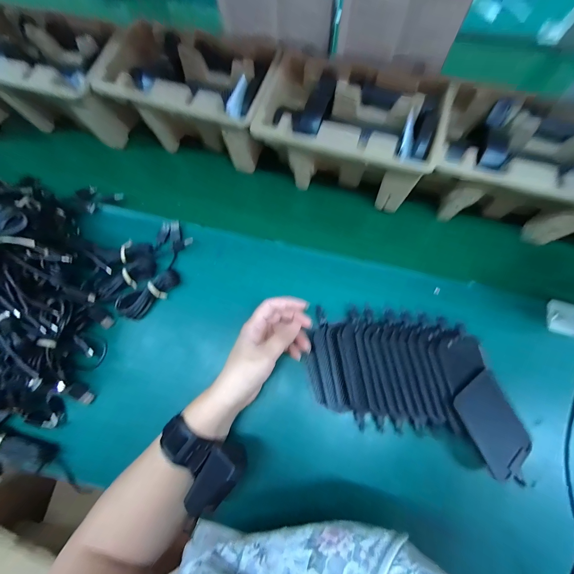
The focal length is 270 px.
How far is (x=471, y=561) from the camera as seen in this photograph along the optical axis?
0.303m

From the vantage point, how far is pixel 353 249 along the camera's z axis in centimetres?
47.7

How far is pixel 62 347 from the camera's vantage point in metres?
0.332

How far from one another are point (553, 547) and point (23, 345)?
58.1 cm

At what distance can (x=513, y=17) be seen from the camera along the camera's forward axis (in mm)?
534

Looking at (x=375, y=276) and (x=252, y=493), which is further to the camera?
(x=375, y=276)

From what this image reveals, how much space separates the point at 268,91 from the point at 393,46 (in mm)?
172

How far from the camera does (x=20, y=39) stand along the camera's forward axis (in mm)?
425

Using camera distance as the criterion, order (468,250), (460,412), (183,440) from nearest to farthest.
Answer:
(183,440)
(460,412)
(468,250)

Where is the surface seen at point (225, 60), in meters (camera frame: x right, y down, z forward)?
(-0.090, -0.331, 0.399)

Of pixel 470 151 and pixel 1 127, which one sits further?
pixel 1 127

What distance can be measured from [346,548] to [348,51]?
0.533 m

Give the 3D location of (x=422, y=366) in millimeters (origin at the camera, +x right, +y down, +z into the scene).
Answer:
(157, 93, 316)

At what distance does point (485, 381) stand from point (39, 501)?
3.572ft

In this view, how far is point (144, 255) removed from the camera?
38.0 cm

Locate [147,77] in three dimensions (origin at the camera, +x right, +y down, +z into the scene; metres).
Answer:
(-0.191, -0.286, 0.373)

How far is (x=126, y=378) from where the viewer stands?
14.02 inches

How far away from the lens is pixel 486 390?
0.323 metres

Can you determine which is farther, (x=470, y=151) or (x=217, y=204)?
(x=217, y=204)

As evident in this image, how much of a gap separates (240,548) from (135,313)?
0.283 metres

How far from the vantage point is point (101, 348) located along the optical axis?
0.356 m

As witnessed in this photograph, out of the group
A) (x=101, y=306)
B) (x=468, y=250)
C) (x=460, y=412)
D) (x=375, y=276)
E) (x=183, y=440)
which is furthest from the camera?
(x=375, y=276)

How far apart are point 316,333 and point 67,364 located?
312mm
